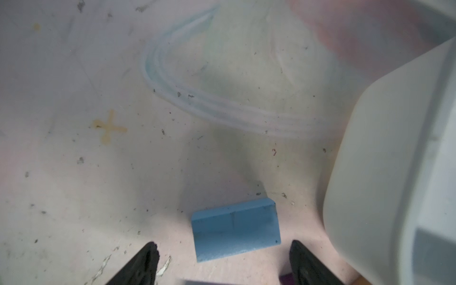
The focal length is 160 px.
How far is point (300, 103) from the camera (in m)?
0.133
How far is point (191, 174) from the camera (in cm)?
12.5
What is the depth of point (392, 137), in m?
0.083
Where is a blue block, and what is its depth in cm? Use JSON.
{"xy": [236, 229], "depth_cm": 11.2}
